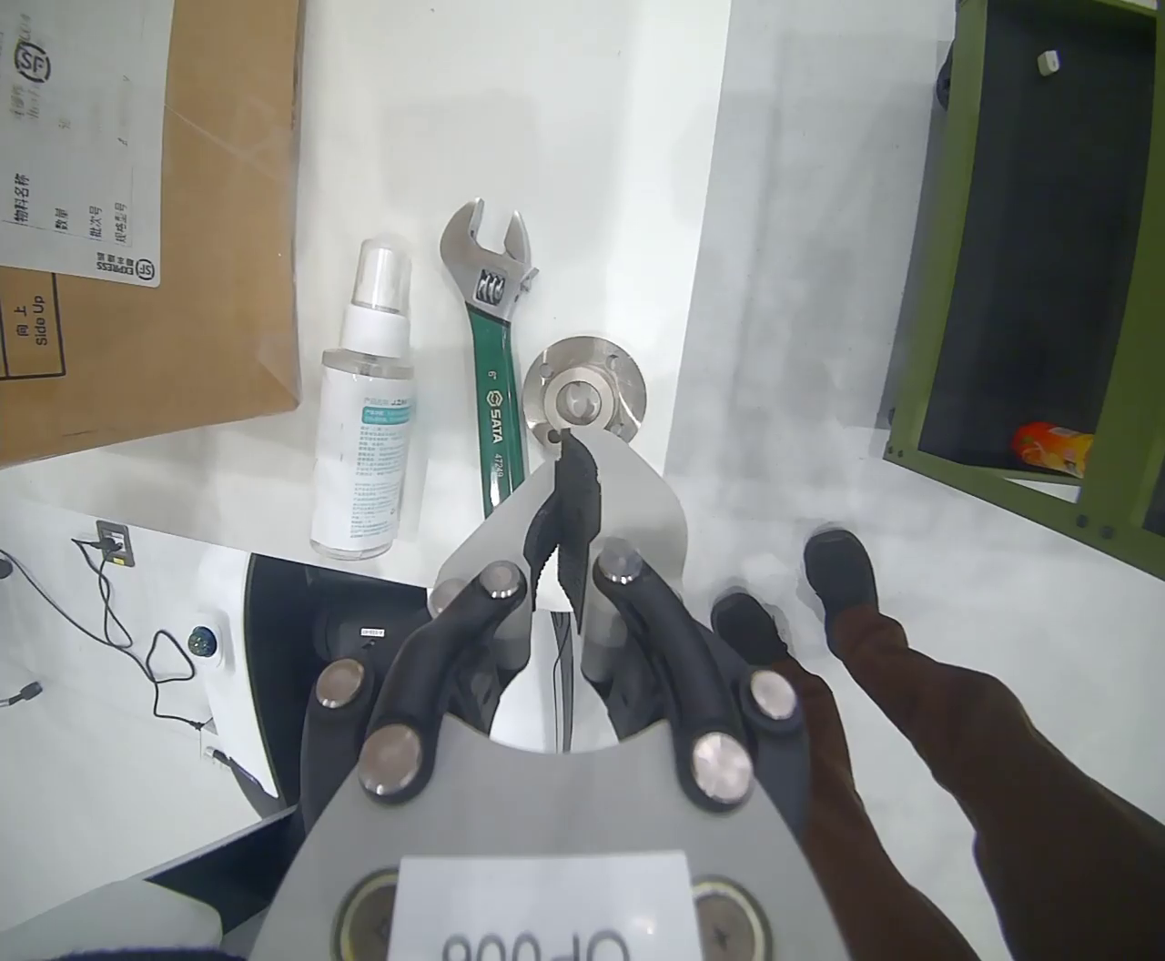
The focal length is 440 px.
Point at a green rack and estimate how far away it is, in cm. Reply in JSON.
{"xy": [948, 274], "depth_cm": 55.6}
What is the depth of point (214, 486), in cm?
25.3
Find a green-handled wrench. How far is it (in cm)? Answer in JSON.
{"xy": [493, 363], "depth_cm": 19.9}
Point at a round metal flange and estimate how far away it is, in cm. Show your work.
Pixel: (582, 399)
Edges: (522, 394), (644, 385)
Span in pixels = sqrt((644 - 522)^2 + (394 - 385)^2) = 122 px
Real span: about 5.6 cm
Depth = focal length * real span / span in pixels = 440 * 5.6 / 122 = 20.2 cm
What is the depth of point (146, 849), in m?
1.365
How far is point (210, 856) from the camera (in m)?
0.483
